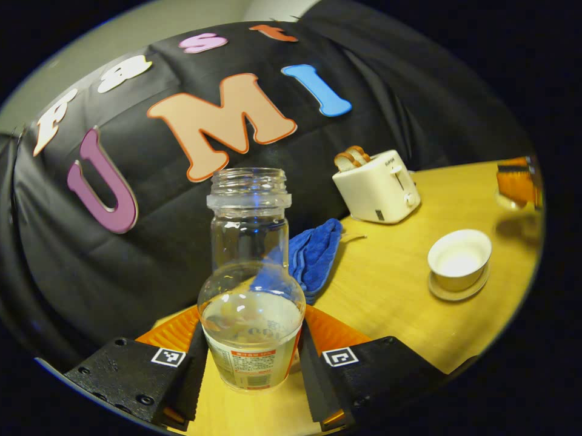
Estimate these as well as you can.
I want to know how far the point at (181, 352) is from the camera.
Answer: 5.9 centimeters
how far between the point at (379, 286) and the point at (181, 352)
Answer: 27.7 centimeters
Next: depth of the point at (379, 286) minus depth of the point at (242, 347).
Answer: 18.2 centimeters
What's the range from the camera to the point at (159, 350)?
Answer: 5.3 centimeters
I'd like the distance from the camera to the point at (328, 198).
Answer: 54.6 centimeters
